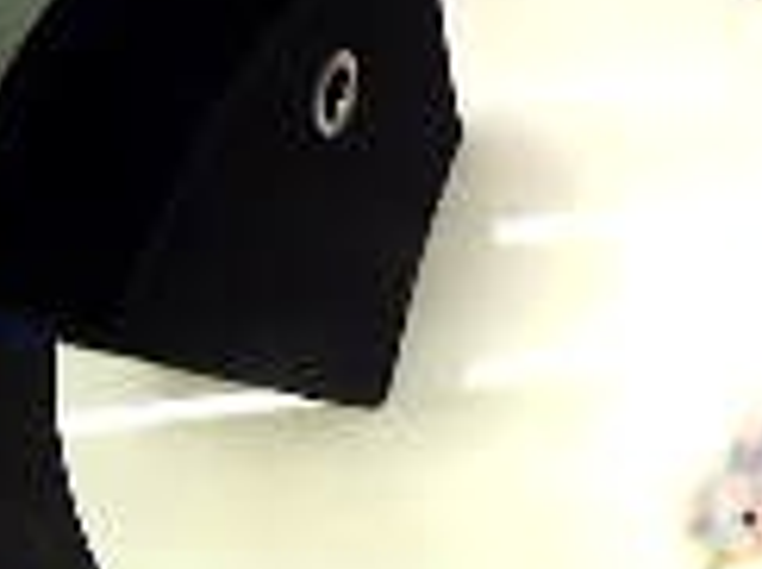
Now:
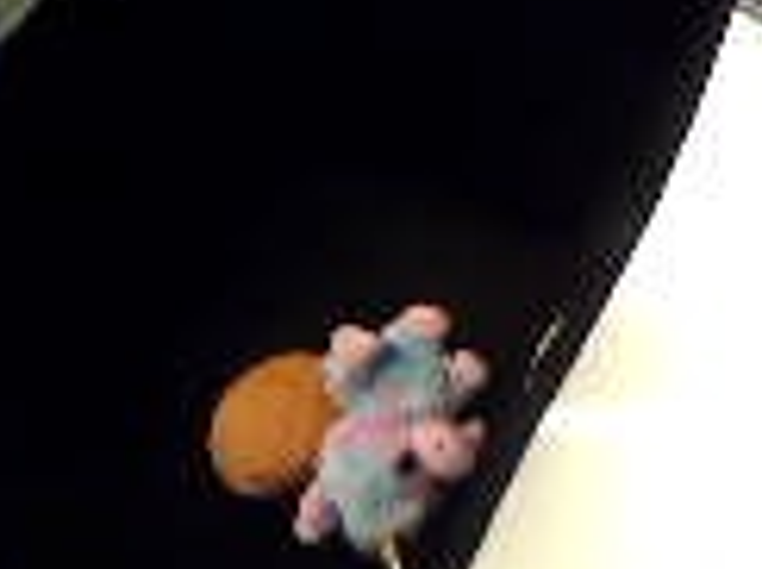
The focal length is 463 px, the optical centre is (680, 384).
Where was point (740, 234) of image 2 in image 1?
[601, 75]
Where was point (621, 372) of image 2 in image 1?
[506, 203]
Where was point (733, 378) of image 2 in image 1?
[613, 190]
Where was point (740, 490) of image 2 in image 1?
[637, 285]
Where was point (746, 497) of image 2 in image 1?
[644, 290]
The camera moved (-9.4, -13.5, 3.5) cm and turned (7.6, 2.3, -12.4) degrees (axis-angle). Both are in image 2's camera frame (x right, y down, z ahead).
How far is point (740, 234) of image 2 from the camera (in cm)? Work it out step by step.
In image 1: (601, 75)
Lens distortion: too large to triangulate
Depth ≈ 43.8 cm
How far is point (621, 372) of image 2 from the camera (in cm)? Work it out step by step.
In image 1: (506, 203)
Lens distortion: too large to triangulate
Depth ≈ 37.5 cm
